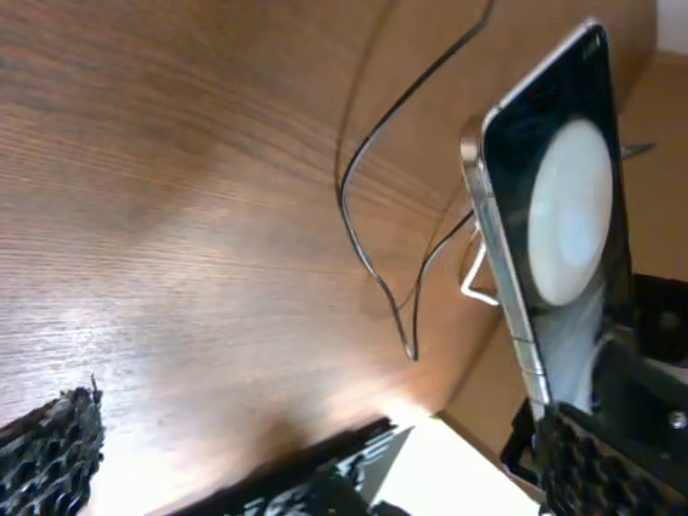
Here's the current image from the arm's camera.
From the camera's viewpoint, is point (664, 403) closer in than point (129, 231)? Yes
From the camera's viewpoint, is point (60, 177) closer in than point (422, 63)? Yes
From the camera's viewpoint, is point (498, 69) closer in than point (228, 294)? No
